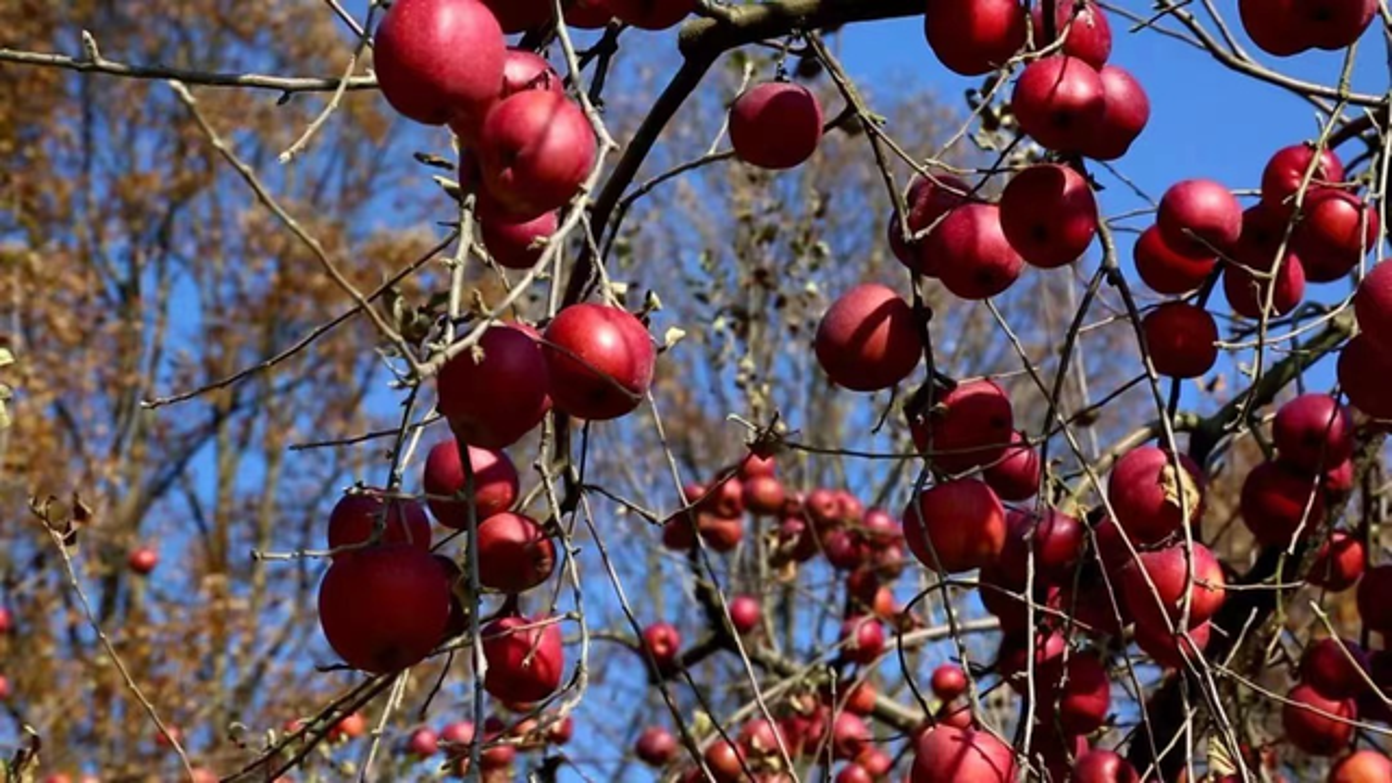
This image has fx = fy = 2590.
- If I'm looking through this camera, how far away is the surface at (960, 427)?
- The surface at (960, 427) appears at a camera distance of 1.68 meters.
- If I'm looking through this camera, how far away is the dark red apple seen at (381, 605)?
- The dark red apple seen at (381, 605) appears at a camera distance of 1.39 meters.
- If I'm looking through this camera, how far away is the surface at (979, 529)?
- The surface at (979, 529) appears at a camera distance of 1.65 meters.
